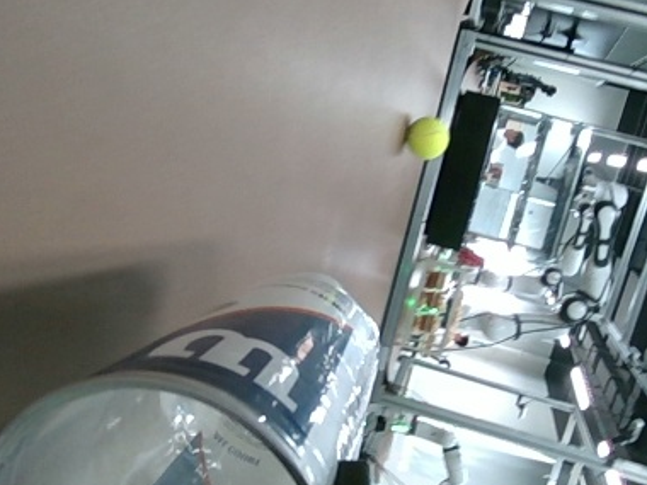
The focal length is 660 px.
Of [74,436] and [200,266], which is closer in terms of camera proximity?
[74,436]

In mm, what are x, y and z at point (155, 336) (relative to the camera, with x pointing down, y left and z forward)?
(46, 82, 331)

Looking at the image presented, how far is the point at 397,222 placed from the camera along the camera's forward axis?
1309mm

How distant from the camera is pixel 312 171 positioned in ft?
1.78

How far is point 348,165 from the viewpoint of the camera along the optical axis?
0.68 metres

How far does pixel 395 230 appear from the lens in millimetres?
1312

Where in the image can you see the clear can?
(194, 434)

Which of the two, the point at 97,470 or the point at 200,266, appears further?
the point at 200,266

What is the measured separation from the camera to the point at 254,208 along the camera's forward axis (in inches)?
16.80

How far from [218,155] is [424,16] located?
2.154 ft

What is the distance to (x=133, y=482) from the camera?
0.19 m

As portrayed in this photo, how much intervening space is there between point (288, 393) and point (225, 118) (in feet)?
0.73

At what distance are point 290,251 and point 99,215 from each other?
0.29m

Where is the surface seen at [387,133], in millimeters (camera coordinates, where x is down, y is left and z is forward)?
(-144, -86, 877)

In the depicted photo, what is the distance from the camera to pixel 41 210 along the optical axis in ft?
0.72

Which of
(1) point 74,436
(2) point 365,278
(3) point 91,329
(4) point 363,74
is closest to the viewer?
(1) point 74,436

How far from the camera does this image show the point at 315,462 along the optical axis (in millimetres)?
136

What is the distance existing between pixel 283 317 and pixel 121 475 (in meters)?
0.06
